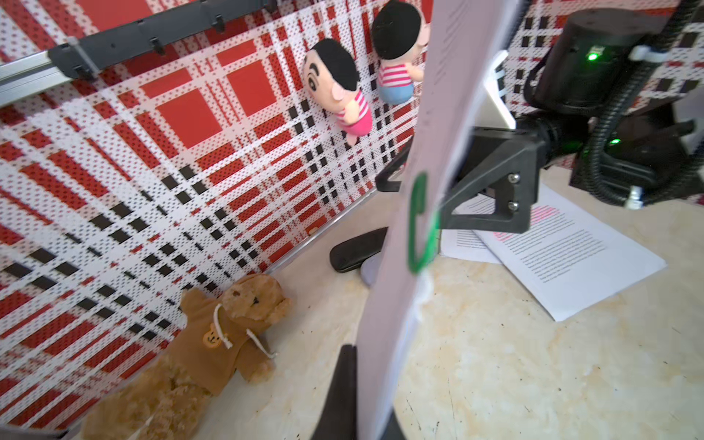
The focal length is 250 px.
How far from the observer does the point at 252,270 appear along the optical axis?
2.073 ft

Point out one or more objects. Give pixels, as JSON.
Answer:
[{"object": "green paperclip", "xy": [419, 224]}]

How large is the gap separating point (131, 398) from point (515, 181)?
552mm

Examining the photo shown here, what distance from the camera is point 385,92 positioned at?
0.550 metres

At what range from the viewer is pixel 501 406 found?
338 mm

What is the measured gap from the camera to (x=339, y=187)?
700 millimetres

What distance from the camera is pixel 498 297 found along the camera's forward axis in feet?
1.425

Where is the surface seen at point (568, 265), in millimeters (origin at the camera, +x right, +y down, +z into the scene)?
(381, 81, 442)

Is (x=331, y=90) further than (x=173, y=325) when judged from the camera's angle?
No

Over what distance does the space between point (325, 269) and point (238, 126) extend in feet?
1.071

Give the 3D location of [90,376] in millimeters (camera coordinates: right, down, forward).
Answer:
(-520, 291, 483)

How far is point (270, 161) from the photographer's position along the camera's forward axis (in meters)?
0.535

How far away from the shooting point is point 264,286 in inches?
18.75

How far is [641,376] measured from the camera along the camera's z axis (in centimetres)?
32.6

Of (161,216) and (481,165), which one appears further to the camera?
(161,216)

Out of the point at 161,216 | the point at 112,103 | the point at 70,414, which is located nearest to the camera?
the point at 112,103

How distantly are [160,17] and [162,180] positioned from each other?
228mm

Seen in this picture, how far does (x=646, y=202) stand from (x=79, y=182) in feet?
2.189
